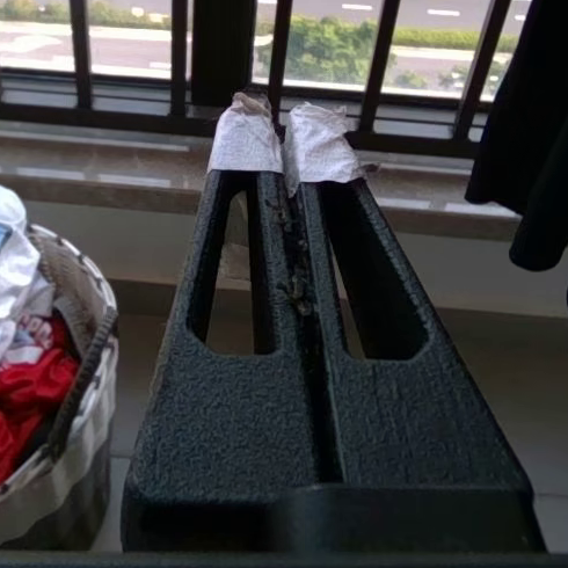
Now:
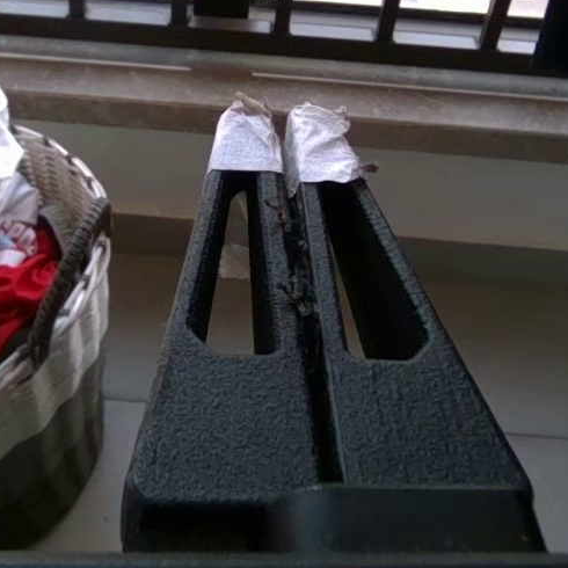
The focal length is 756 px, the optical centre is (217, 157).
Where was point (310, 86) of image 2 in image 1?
hidden
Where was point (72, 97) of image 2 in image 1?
[80, 183]
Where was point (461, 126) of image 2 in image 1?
[435, 210]
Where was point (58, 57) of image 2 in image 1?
[68, 137]
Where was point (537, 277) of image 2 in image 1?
[508, 338]
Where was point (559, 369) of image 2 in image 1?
[525, 428]
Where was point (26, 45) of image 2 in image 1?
[38, 128]
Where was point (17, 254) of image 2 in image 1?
[36, 350]
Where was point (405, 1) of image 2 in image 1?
[384, 92]
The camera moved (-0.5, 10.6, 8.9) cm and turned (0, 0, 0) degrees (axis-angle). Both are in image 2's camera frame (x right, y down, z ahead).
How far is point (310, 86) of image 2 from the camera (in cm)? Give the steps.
In image 1: hidden, so can't triangulate
Depth by eye ≈ 94.2 cm
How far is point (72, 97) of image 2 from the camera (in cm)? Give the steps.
In image 1: (80, 183)
Lens distortion: small
Without the rotation = (80, 183) rotated by (0, 0, 0) degrees = (80, 183)
Parallax in y = 183 − 97 = 86 px
Pixels from centre = 183 − 157 = 26 px
Depth = (focal length × move down − pixels from centre × move ahead) ÷ parallax = (756 × 10.6 − 26 × 8.9) ÷ 86 = (8013.6 − 231.4) ÷ 86 = 7782.2 ÷ 86 = 90.5 cm
